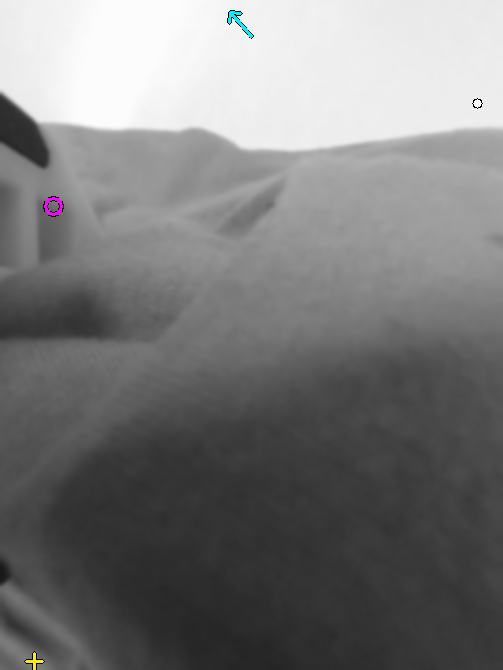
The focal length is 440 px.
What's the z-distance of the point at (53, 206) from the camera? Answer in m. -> Around 0.065 m.
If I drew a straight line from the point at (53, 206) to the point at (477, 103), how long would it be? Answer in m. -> About 0.170 m.
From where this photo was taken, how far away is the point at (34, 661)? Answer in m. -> About 0.183 m from the camera.
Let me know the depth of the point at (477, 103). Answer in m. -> The depth is 0.168 m.
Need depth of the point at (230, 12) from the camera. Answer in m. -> 0.174 m or so.
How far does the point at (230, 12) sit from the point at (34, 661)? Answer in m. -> Best guess: 0.276 m.
